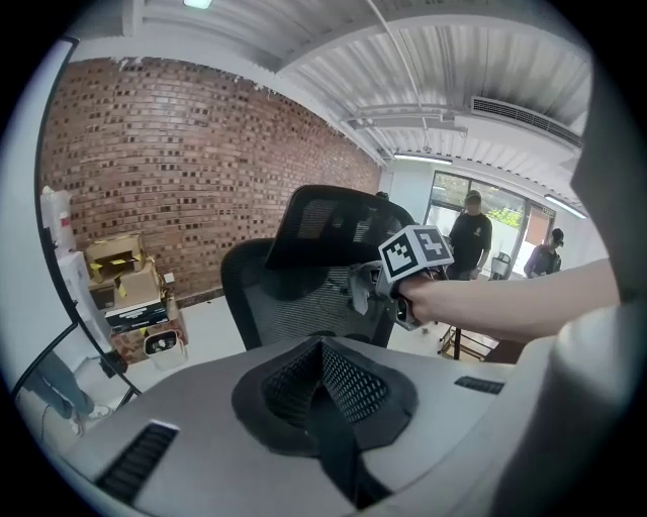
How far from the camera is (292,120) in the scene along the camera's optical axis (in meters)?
1.159

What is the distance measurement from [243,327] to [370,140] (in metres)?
2.804

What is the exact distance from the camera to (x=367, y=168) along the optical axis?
7.609 feet

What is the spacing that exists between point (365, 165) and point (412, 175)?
3.420ft

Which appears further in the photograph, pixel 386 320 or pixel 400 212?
pixel 386 320

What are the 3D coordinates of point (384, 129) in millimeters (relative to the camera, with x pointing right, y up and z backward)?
(890, 1848, -1762)

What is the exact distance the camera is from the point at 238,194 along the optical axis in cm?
110.4

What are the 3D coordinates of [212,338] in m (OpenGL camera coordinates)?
(-0.759, -0.570, -0.835)

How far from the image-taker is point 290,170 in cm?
137.1

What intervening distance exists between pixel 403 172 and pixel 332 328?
325.1cm

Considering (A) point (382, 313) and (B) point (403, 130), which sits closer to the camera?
(A) point (382, 313)

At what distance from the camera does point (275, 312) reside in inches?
9.98

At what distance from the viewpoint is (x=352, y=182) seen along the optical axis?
2.150m

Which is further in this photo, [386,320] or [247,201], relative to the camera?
[247,201]

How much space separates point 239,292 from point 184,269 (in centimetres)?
121.3

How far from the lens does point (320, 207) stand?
0.203 meters

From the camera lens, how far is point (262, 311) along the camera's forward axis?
0.807 feet

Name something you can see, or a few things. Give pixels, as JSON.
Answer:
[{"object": "black mesh office chair", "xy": [294, 298]}]
